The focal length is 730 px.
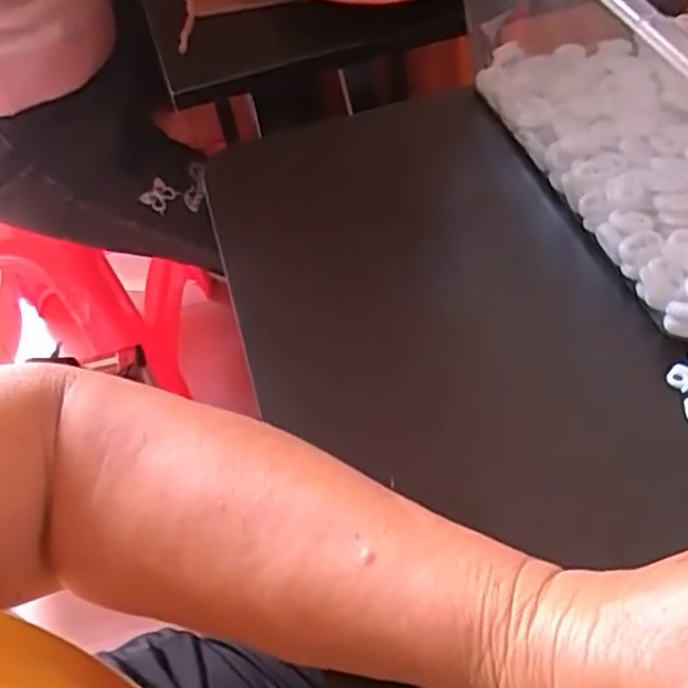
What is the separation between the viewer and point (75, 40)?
2.671 feet

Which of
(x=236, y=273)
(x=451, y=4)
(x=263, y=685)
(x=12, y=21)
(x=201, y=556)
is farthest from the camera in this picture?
(x=12, y=21)

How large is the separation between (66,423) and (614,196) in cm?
28.6

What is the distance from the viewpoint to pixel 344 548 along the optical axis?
0.754ft

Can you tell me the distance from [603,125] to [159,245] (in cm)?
58.4

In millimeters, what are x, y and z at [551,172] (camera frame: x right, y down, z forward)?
(117, -96, 412)

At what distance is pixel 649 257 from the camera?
34.9 cm

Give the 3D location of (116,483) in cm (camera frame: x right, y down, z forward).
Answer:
(-8.3, 5.1, 26.5)

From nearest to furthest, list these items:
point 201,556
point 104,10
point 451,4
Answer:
point 201,556 < point 451,4 < point 104,10

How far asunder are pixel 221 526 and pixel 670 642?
0.14 m

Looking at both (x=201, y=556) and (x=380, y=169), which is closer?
(x=201, y=556)

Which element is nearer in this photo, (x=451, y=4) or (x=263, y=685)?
(x=263, y=685)

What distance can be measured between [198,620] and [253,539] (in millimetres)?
39

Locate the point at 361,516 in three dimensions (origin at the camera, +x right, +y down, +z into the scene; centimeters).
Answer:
(0.6, 5.6, 23.6)

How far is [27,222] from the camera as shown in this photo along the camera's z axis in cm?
85.1

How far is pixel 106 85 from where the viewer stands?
80.0 cm

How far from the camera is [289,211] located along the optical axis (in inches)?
18.62

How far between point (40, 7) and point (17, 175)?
17.2 cm

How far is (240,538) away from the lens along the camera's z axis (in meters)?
0.24

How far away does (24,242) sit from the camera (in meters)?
0.98

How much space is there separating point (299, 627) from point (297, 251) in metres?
0.29

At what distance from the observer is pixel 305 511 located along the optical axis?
24.4 cm

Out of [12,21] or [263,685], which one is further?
[12,21]
